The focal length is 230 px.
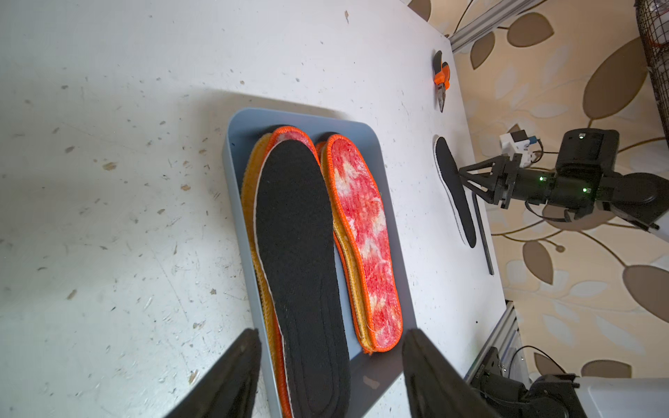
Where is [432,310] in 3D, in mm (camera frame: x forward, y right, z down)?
(383, 163, 159)

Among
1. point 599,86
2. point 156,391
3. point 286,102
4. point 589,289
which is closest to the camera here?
point 156,391

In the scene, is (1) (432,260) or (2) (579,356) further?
(2) (579,356)

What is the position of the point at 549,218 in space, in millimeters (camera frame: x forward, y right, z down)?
(589, 547, 27)

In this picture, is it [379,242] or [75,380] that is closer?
[75,380]

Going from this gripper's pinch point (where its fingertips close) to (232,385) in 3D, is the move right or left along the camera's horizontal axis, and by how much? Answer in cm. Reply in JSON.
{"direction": "left", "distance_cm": 3.0}

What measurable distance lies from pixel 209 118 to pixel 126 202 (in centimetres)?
8.9

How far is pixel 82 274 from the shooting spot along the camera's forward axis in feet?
0.465

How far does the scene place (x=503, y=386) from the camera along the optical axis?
0.410 metres

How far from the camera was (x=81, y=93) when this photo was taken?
0.503 ft

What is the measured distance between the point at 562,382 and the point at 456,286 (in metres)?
0.180

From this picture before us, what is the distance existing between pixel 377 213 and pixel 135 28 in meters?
0.267

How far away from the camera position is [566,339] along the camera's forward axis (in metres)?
0.590

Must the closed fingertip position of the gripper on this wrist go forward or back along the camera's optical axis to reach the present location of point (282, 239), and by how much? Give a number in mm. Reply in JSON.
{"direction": "forward", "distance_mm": 93}

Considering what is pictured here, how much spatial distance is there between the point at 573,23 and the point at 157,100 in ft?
2.715

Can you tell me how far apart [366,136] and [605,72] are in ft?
2.031

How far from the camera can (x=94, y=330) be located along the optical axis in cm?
14.2

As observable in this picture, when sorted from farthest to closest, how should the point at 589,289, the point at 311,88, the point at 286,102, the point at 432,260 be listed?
the point at 589,289
the point at 432,260
the point at 311,88
the point at 286,102

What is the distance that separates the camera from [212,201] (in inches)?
7.70

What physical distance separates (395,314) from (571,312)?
60.8cm

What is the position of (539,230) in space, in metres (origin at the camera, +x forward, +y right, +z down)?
(0.608, 0.539, 0.055)

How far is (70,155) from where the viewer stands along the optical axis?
0.146 m

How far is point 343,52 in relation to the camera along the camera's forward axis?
1.106ft

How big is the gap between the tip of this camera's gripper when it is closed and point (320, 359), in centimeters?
12.6

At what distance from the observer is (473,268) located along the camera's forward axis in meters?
0.515

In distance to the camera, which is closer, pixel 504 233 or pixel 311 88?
pixel 311 88

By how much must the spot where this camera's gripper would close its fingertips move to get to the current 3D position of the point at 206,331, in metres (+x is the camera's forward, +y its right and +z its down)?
(0.084, -0.098, 0.039)
